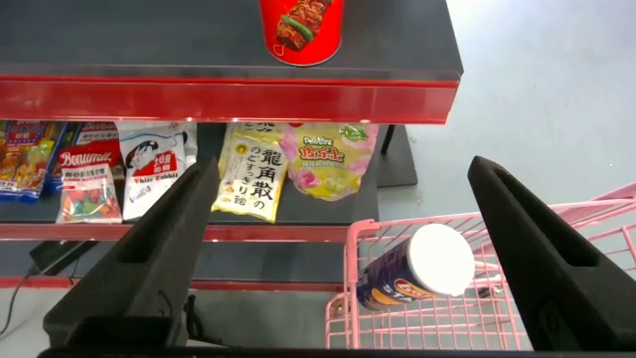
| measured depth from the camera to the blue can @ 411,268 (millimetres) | 309 |
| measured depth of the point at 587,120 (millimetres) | 1374 |
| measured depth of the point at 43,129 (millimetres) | 703 |
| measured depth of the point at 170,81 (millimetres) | 266 |
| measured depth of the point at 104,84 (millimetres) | 266 |
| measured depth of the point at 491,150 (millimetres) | 1321 |
